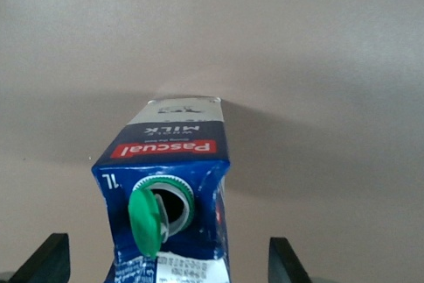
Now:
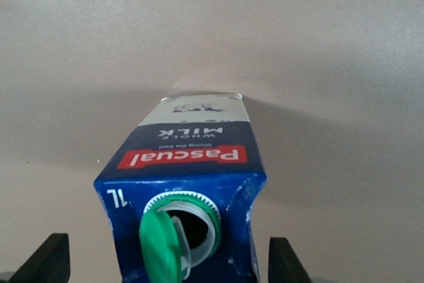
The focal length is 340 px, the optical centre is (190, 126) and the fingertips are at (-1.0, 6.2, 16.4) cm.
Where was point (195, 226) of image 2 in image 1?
[174, 203]
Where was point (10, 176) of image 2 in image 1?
[7, 172]
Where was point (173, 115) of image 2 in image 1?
[158, 115]
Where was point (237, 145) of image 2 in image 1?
[209, 139]
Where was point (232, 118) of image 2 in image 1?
[209, 118]
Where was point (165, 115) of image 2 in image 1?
[151, 115]
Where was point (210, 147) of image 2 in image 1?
[187, 141]
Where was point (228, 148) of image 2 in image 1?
[202, 142]
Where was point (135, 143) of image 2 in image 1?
[125, 138]
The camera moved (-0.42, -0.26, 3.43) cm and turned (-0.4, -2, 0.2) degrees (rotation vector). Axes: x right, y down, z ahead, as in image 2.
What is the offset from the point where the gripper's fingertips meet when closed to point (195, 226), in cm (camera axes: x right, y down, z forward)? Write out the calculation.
Match in image 1: (174, 203)
Lens distortion: small
Without the rotation = (174, 203) rotated by (0.4, 2, -0.2) degrees = (186, 200)
Parallax in y = 200 - 226 = -26 px
Pixels from centre = 200 - 126 = 74 px
Depth = (focal length * move down - pixels from centre * move ahead) / parallax = (340 * (-0.26) - 74 * 3.43) / (-26) = (-88.4 - 253.82) / (-26) = -342.22 / (-26) = 13.2 cm
Right of the camera = (x - centre x) * depth / focal length = (195 - 190) * 13.2 / 340 = 0.2 cm
Down from the camera = (y - centre y) * depth / focal length = (226 - 126) * 13.2 / 340 = 3.9 cm
From the fingertips = (right, down, depth) - fingertips = (0.2, 3.9, 13.2) - (-1.0, 6.2, 16.4) = (1.2, -2.3, -3.2) cm
Between the fingers? no
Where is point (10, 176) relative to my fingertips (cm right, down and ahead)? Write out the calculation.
Match in image 1: (7, 172)
Lens distortion: small
Without the rotation = (7, 172) rotated by (0.4, 2, -0.2) degrees = (22, 169)
Parallax in x = 22 - 10 = 12 px
Pixels from centre = 22 - 190 = -168 px
Depth = (focal length * move right - pixels from centre * move ahead) / parallax = (340 * (-0.42) - (-168) * 3.43) / 12 = (-142.8 - (-576.24)) / 12 = 433.44 / 12 = 36.1 cm
Right of the camera: about -19.4 cm
Down from the camera: about 5.4 cm
From the fingertips = (right, down, depth) - fingertips = (-19.4, 5.4, 36.1) - (-1.0, 6.2, 16.4) = (-18.4, -0.8, 19.7) cm
Between the fingers? no
